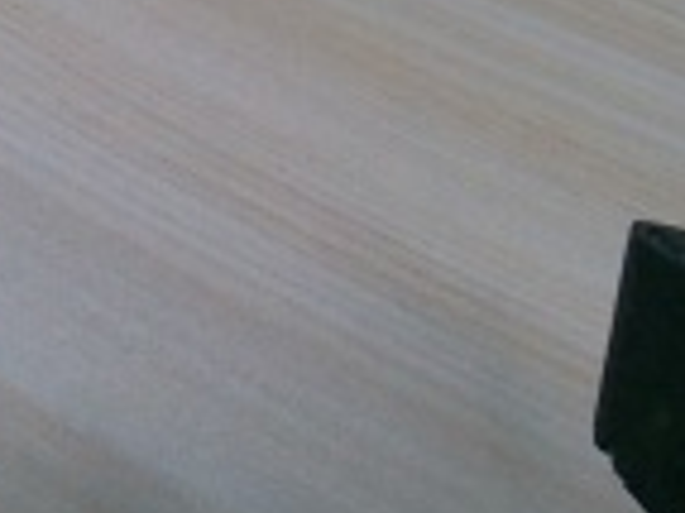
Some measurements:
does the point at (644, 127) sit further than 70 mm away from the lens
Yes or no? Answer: Yes
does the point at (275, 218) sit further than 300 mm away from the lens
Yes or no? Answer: No
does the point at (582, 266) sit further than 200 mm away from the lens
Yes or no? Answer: No
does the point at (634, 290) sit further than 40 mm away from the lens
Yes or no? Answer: Yes
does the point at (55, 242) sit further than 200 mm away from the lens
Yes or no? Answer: No
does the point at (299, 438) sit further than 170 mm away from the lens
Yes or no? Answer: No
